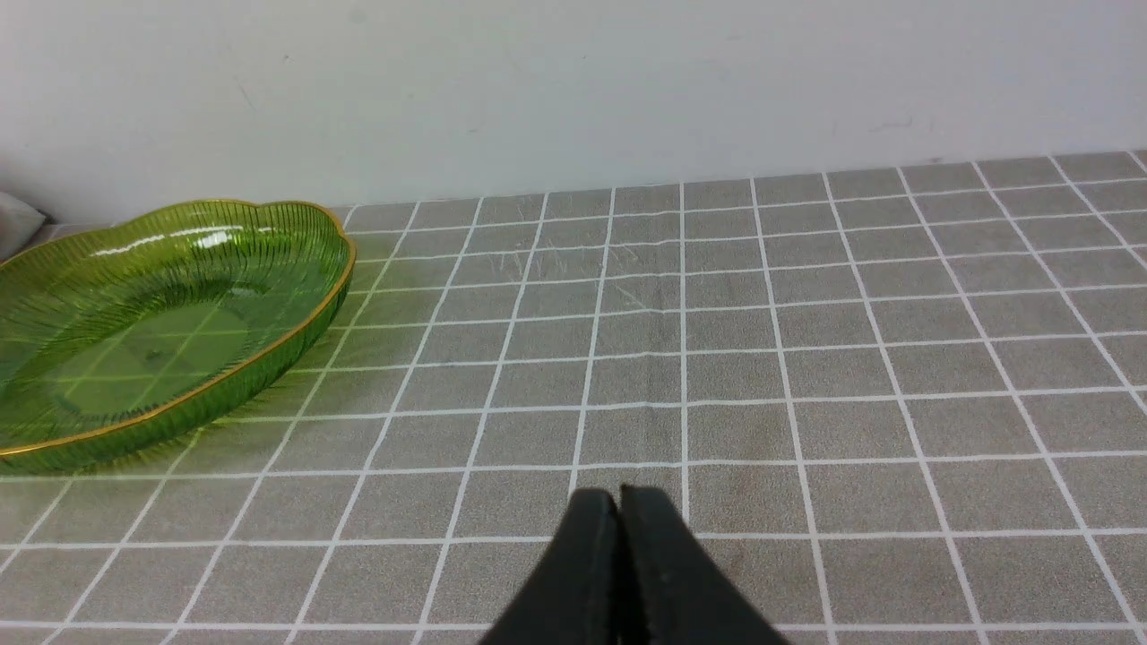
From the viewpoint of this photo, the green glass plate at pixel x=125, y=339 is 46cm away.
